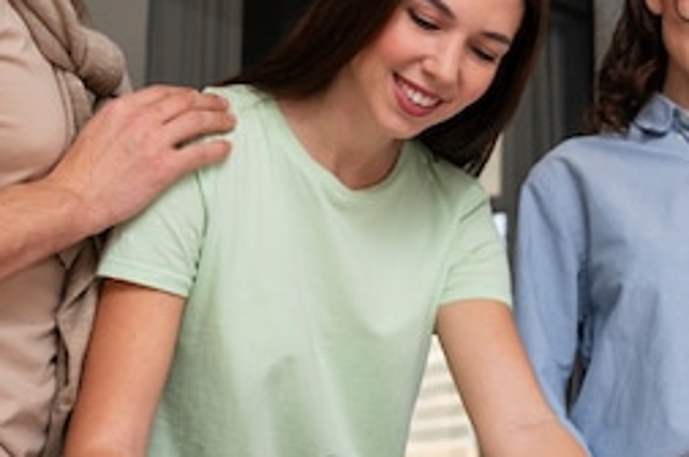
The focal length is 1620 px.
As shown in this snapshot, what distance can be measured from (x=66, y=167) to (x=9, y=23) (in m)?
0.12

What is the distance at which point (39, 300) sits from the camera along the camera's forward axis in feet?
4.40

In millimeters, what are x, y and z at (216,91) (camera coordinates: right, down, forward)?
(-124, -133, 1566)

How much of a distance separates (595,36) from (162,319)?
3.11 meters

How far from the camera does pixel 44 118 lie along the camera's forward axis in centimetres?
132

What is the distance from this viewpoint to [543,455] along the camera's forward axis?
4.98 ft

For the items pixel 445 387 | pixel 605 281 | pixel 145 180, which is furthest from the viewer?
pixel 445 387

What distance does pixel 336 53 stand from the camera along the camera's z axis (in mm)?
1522

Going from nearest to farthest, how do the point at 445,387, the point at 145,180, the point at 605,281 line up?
the point at 145,180, the point at 605,281, the point at 445,387

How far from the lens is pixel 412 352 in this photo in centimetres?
150

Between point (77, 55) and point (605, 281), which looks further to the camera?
point (605, 281)

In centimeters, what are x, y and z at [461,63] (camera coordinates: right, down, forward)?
(11, -15, 149)

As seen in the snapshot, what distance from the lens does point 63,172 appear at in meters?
1.30

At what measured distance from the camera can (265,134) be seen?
4.97 feet

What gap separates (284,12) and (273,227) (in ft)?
6.42

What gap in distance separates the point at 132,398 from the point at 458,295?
0.38 meters

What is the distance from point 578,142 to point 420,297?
2.15ft

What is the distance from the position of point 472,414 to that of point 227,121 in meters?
0.37

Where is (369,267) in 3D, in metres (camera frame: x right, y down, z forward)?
(0.02, 0.04, 1.50)

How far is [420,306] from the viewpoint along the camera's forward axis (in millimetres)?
1510

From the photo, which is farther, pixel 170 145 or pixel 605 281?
pixel 605 281

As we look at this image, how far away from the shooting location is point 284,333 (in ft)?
4.66

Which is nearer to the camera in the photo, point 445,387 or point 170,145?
point 170,145
